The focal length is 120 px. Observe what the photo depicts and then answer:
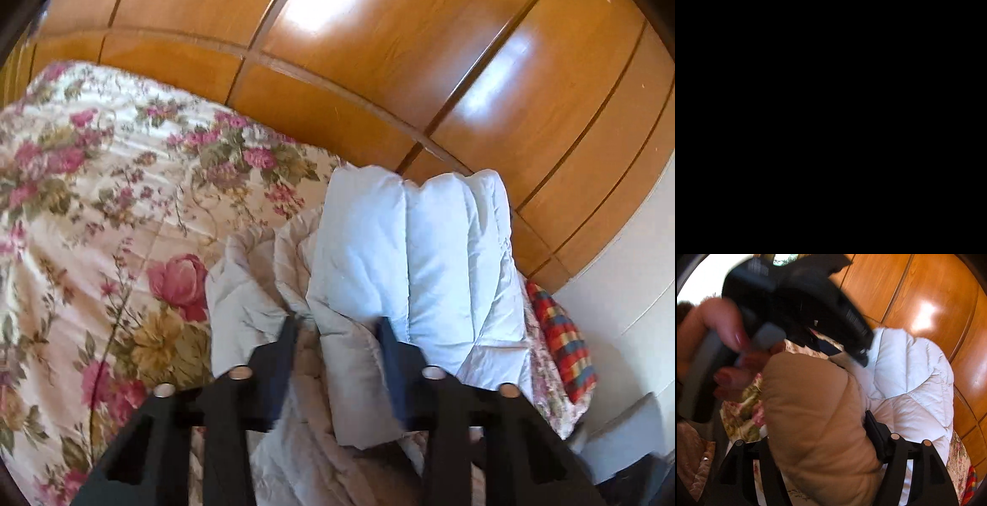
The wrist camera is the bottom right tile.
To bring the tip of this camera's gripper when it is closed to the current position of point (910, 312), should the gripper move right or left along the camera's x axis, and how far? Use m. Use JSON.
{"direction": "right", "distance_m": 0.371}

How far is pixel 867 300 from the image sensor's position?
0.52 metres

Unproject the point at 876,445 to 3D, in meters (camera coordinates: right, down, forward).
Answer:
(0.033, 0.044, 0.074)

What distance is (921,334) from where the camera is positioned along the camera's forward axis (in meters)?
0.39

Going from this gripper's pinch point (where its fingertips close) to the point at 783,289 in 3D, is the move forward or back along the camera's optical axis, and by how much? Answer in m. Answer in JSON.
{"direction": "back", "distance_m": 0.092}

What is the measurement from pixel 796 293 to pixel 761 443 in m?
0.09

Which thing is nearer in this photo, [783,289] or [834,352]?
[783,289]

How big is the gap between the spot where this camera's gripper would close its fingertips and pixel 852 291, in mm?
744

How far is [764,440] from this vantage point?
0.07 m

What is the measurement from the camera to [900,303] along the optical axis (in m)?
0.41

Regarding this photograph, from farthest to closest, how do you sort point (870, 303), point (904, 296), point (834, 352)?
point (870, 303), point (904, 296), point (834, 352)

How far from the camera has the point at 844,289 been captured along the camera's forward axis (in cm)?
58.7

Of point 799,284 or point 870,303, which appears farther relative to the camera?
point 870,303

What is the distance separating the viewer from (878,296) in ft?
1.53

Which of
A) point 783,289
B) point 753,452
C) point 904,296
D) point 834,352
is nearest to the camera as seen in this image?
point 783,289

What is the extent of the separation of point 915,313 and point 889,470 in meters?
0.61

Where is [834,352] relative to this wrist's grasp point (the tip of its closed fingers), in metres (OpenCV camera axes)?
(0.004, -0.081, 0.035)

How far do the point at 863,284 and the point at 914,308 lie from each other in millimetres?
323

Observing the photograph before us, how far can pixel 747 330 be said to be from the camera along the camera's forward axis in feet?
0.17

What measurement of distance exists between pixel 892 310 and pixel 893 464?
2.077 feet

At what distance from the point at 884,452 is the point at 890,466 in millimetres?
16

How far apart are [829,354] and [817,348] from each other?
2.0 centimetres

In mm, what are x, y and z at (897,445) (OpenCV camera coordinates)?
(45, 42, 65)

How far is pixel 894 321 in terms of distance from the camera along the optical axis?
1.533ft

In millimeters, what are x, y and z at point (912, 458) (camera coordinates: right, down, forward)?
(61, 55, 61)

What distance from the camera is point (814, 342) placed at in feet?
0.48
